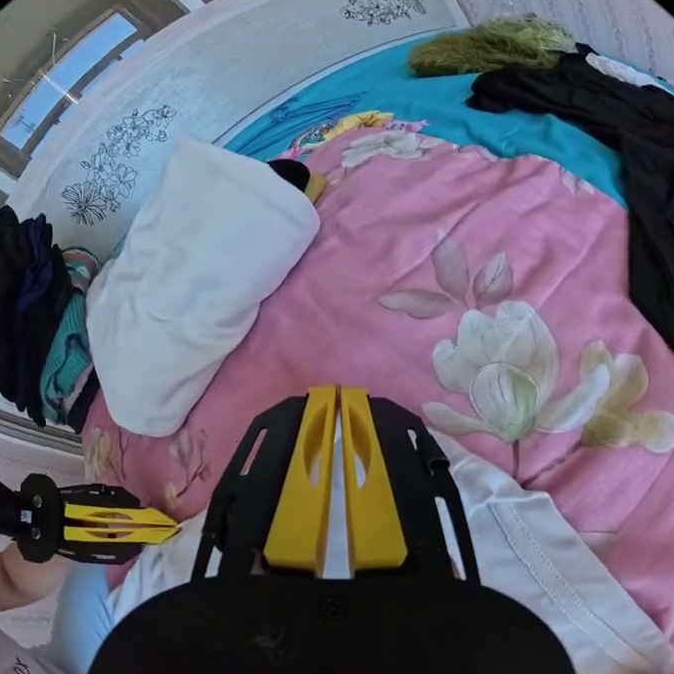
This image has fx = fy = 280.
Q: i need the depth for the spot at pixel <559, 356>
No need to be exact. Spell it out.
A: Six inches
Q: camera to the spot at pixel <276, 393> distance pls
No need to be exact. Spell it out.
A: Nine inches
Q: How much distance separates the camera from the spot at pixel <179, 510>? No need to be exact. Spell it out.
A: Nine inches
Q: Judge whether the spot at pixel <446, 255> lies more than 10 inches away from the camera. Write 1 for yes and 0 for no.
A: 0
Q: Camera-to-spot at pixel <286, 209> range? No need to be exact. Spell it out.
A: Nine inches
Q: Could you estimate how far the spot at pixel <274, 193> is from the camera? No need to be exact. Spell it out.
A: Eight inches
